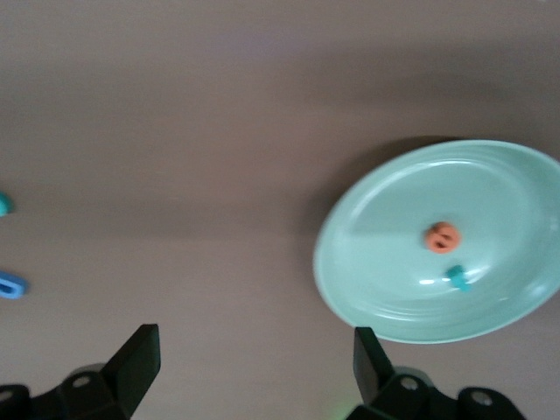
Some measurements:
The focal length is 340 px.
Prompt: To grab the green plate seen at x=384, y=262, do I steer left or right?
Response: right

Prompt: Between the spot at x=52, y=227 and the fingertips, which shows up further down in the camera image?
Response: the fingertips

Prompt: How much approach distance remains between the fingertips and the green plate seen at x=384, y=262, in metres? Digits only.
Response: 0.129

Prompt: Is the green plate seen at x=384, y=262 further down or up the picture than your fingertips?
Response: up

